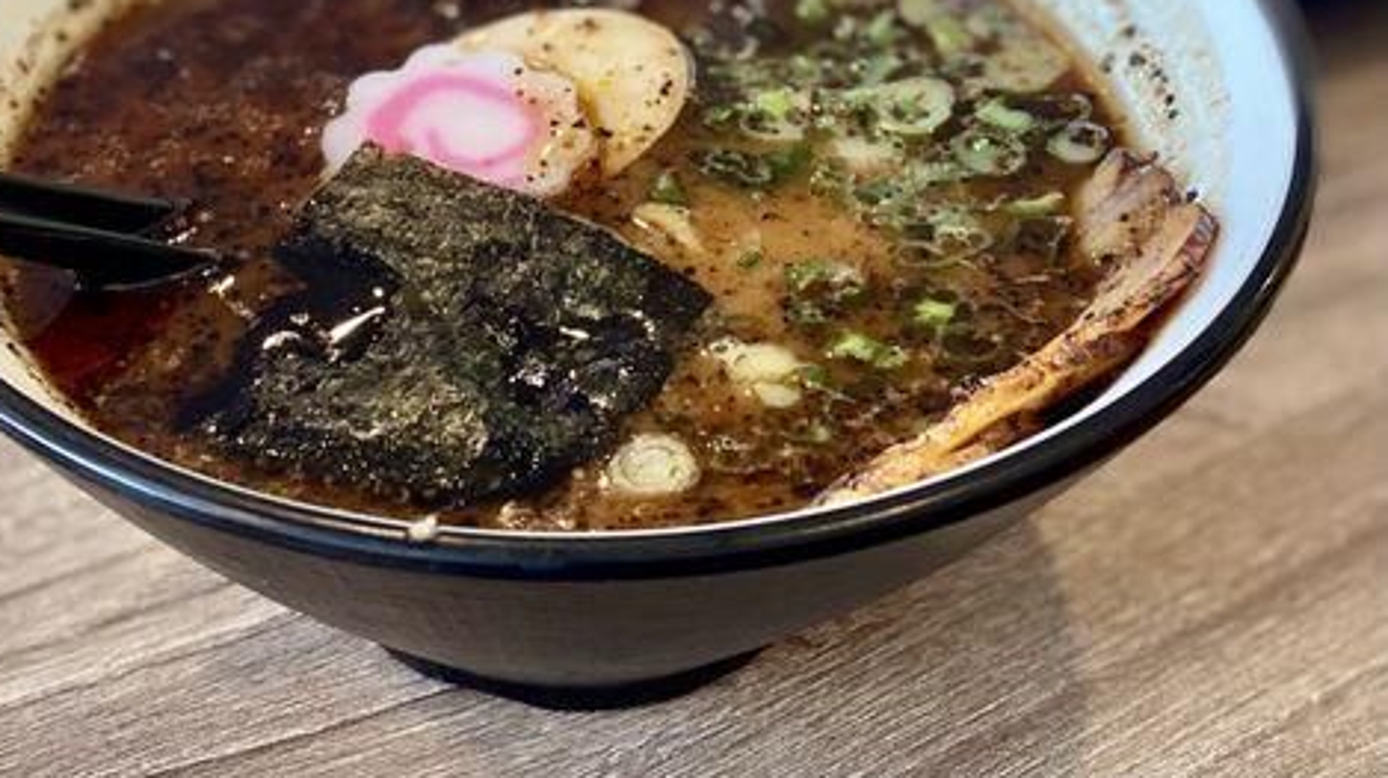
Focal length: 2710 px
1. Which is nearest the camera out of the soft-boiled egg at (602, 72) and the chashu pork slice at (1090, 344)? Tell me briefly.
The chashu pork slice is closer.
2. Along the viewing direction, how far away is the bowl foot at (581, 693)? Answer in centimeters. Tell me briefly.
Maybe 38.8cm.
